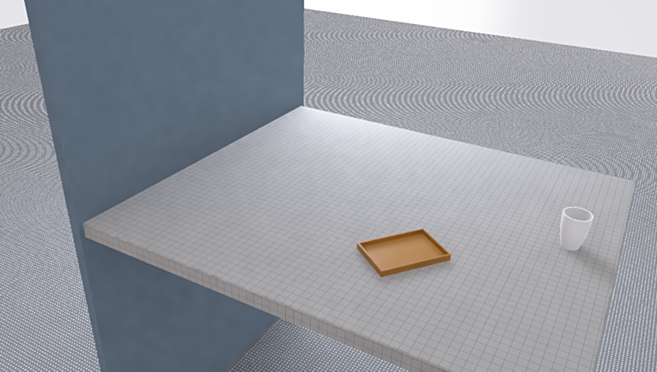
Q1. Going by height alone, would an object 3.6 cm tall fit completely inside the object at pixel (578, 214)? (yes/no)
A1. yes

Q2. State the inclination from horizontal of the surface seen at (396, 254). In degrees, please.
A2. 0

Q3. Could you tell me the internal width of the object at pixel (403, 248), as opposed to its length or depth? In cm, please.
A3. 8.0

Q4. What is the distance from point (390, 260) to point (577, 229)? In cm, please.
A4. 30.9

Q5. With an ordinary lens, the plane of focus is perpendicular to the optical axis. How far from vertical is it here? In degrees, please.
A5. 28

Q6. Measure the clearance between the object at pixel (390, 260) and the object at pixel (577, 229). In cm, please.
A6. 19.7

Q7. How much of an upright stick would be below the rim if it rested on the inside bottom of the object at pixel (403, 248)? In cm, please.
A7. 0.9

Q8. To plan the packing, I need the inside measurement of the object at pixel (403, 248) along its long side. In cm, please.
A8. 12.0

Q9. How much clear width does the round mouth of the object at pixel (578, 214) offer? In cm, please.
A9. 4.4

